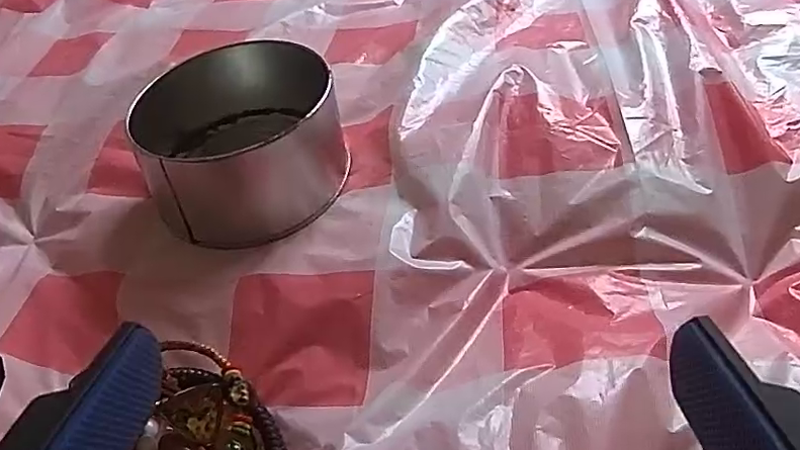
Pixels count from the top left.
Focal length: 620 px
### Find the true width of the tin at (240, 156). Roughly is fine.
Around 0.09 m, I'd say.

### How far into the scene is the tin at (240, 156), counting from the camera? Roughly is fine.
Roughly 0.24 m.

